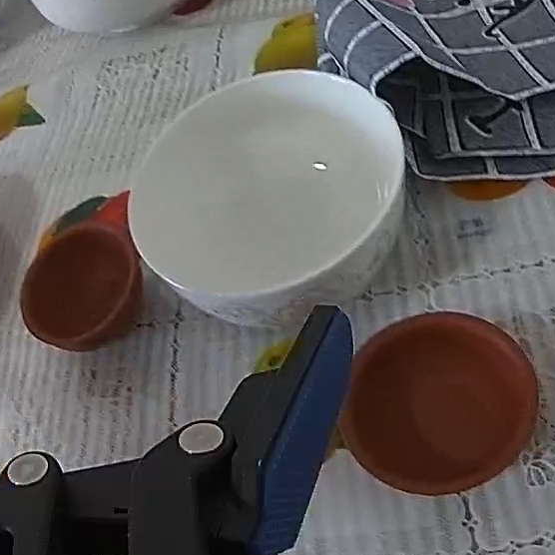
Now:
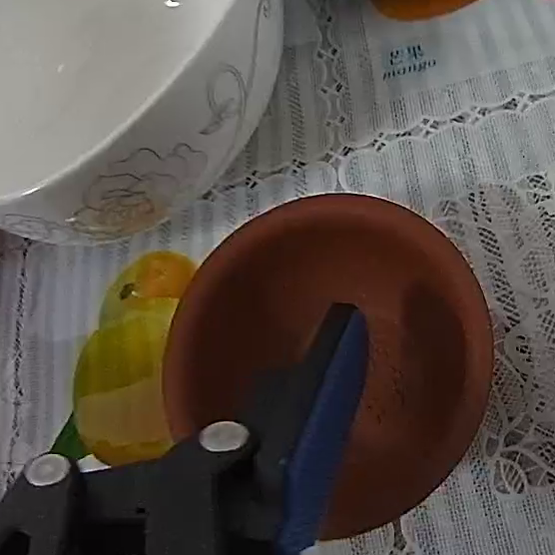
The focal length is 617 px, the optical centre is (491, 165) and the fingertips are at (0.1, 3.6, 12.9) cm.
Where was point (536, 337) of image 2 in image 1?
[552, 400]
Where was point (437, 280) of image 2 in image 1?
[505, 364]
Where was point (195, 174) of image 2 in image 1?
[352, 291]
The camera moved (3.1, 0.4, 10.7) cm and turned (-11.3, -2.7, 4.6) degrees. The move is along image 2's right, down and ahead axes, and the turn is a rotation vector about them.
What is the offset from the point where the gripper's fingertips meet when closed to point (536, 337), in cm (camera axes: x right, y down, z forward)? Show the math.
In image 1: (552, 400)
Lens distortion: too large to triangulate
Depth by eye ≈ 13.7 cm
Right of the camera = (x − centre x) × depth / focal length = (536 − 491) × 13.7 / 617 = 1.0 cm
Down from the camera = (y − centre y) × depth / focal length = (337 − 165) × 13.7 / 617 = 3.8 cm
From the fingertips = (right, down, depth) − fingertips = (1.0, 3.8, 13.7) − (0.1, 3.6, 12.9) = (0.9, 0.2, 0.8) cm
Between the fingers? maybe
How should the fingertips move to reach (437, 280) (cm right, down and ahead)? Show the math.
In image 1: (505, 364)
Lens distortion: small
With the camera's turn undone = (505, 364) rotated by (11.3, 2.7, -4.6) degrees = (544, 234)
Parallax in x = 544 − 437 = 107 px
Pixels from centre = 544 − 491 = 53 px
Depth = (focal length × move right − pixels from centre × move ahead) / parallax = (617 × 3.1 − 53 × 10.7) / 107 = (1912.7 − 567.1) / 107 = 1345.6 / 107 = 12.6 cm
Right of the camera = (x − centre x) × depth / focal length = (437 − 491) × 12.6 / 617 = -1.1 cm
Down from the camera = (y − centre y) × depth / focal length = (280 − 165) × 12.6 / 617 = 2.3 cm
From the fingertips = (right, down, depth) − fingertips = (-1.1, 2.3, 12.6) − (0.1, 3.6, 12.9) = (-1.2, -1.3, -0.3) cm
Between the fingers? maybe
